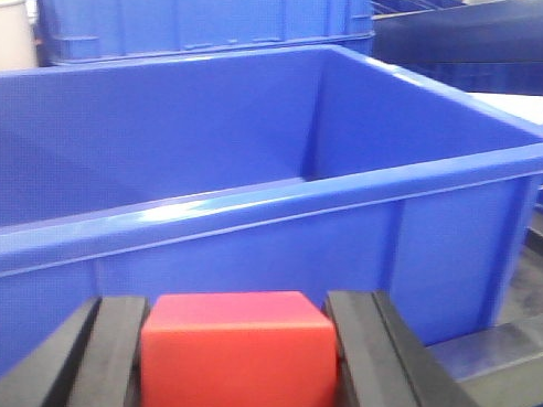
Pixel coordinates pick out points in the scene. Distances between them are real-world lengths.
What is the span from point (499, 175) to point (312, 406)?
0.309 meters

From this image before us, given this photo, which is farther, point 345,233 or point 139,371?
point 345,233

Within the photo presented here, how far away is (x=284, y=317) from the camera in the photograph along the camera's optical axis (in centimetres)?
10.0

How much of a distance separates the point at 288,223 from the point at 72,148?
1.122 ft

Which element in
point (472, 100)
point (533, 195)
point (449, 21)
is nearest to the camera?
point (533, 195)

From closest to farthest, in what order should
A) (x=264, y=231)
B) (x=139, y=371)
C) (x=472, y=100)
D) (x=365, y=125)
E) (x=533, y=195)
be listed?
(x=139, y=371)
(x=264, y=231)
(x=533, y=195)
(x=472, y=100)
(x=365, y=125)

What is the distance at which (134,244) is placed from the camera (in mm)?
286

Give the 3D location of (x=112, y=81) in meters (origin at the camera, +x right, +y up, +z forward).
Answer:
(-0.168, 0.129, 0.565)

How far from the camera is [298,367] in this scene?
0.097 m

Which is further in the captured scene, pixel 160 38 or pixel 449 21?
pixel 449 21

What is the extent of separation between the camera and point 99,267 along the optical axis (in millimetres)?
293

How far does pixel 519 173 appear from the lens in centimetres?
37.3

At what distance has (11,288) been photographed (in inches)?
10.99

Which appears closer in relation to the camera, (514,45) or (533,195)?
(533,195)

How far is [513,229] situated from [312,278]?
16.1 centimetres

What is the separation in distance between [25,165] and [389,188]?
15.89 inches

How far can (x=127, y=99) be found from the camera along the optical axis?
0.579 metres

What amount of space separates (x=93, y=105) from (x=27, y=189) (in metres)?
0.117

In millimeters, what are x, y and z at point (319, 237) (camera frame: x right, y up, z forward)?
(30, -22, 345)

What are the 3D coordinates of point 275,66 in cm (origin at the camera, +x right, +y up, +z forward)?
(0.4, 15.9, 63.1)

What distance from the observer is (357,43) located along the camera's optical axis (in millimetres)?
741

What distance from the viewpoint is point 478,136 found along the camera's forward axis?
451 millimetres

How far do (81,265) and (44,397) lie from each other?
0.222 metres
